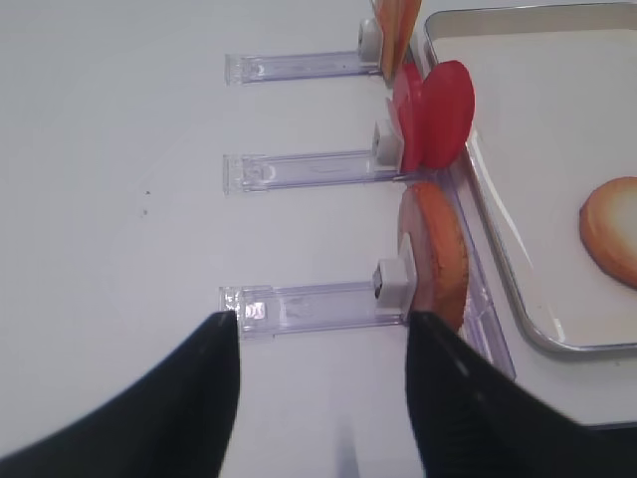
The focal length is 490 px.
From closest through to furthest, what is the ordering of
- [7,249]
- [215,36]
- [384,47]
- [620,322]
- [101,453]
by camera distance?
[101,453] < [620,322] < [7,249] < [384,47] < [215,36]

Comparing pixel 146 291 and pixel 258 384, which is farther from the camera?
pixel 146 291

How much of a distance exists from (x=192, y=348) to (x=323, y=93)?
404 mm

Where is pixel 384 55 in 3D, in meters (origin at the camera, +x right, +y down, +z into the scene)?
(0.062, -0.155, 0.469)

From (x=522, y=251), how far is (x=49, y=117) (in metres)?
0.427

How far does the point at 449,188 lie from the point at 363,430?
0.202 meters

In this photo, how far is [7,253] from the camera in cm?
36.8

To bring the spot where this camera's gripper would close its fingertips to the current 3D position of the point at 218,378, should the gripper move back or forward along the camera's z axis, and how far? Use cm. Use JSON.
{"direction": "back", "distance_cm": 2.3}

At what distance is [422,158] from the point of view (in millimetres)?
374

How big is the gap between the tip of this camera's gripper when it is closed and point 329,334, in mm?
215

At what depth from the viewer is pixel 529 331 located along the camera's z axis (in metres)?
0.325

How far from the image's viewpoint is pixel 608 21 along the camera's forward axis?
1.695 ft

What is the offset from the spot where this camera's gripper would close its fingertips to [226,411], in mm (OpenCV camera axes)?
(-21, 14, -15)

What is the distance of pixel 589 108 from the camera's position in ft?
1.486

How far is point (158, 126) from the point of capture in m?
0.446

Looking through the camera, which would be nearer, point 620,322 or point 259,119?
point 620,322

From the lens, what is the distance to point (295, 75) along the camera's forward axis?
0.487m

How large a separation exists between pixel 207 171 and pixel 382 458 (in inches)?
10.09

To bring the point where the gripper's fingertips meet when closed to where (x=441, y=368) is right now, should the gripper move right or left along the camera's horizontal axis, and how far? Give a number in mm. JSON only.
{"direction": "right", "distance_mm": 21}

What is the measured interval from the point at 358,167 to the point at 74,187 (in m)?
0.237

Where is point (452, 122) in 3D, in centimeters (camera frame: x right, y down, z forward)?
(9.6, -6.8, 35.5)

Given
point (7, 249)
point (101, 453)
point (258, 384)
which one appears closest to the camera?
point (101, 453)

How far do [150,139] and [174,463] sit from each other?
15.74 inches

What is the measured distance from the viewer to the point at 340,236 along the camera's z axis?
1.232 ft

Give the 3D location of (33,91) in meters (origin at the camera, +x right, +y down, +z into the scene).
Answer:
(-0.277, -0.121, 0.476)

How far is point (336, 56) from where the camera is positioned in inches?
19.76

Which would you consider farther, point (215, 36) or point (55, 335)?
point (215, 36)
